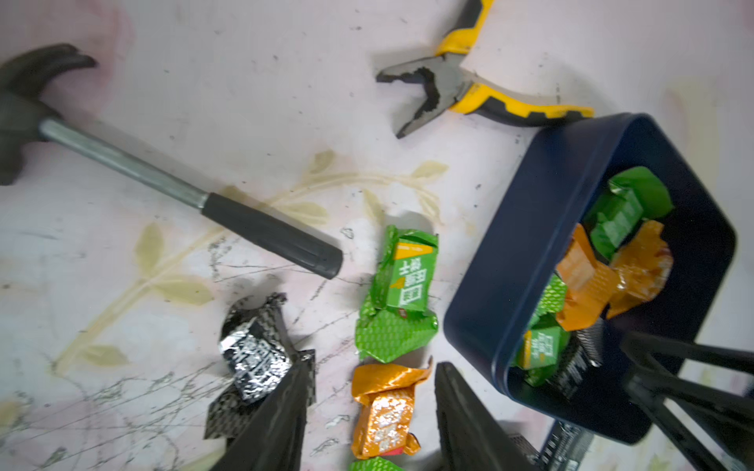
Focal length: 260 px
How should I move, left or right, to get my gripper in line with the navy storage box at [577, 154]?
Right.
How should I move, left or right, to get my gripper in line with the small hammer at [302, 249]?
Left.
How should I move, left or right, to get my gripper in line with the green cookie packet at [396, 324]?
Right.
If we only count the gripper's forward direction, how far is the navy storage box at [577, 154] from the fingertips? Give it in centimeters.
10.9 centimeters.
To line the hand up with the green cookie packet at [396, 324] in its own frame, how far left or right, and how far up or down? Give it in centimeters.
1.6 centimeters to the right, 4.0 centimeters down.
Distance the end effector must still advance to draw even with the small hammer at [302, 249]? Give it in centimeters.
7.0 centimeters.
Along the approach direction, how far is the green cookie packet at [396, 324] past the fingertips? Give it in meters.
0.064 meters.
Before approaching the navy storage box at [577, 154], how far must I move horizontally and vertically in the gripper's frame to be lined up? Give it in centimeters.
13.2 centimeters to the right, 5.2 centimeters up.
